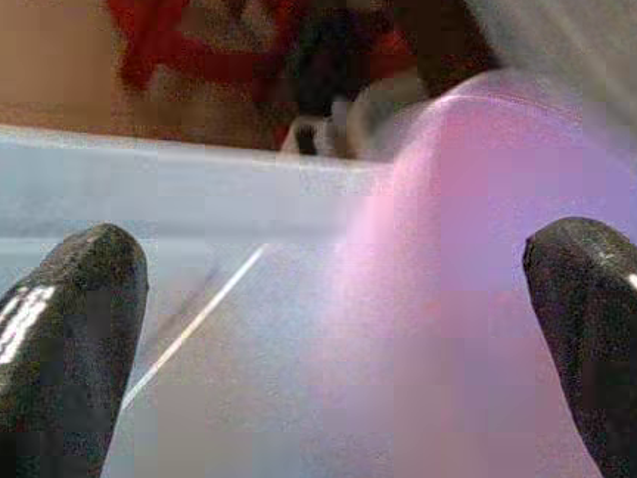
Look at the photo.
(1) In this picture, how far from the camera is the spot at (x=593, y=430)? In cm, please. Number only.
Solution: 8.3
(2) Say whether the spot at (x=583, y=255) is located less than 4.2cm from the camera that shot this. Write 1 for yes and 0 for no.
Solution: 0
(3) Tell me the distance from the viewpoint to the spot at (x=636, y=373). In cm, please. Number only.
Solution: 7.4
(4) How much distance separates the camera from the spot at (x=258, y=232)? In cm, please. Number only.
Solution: 15.6
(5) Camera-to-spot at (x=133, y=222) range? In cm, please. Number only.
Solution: 13.9
